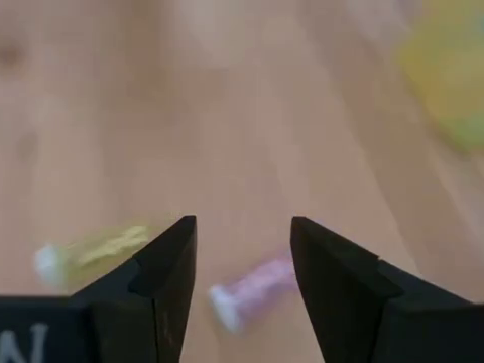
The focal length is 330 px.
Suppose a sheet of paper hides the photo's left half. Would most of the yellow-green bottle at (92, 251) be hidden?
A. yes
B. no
A
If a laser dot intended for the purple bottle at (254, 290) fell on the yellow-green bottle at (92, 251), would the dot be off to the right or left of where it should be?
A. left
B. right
A
